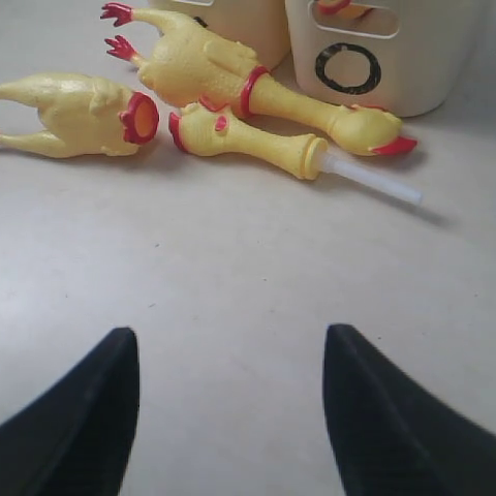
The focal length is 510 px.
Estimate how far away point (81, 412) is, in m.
0.08
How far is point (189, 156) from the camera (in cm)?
51.9
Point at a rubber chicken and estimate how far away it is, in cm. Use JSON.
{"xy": [89, 114], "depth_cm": 48.6}
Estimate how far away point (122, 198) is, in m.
0.50
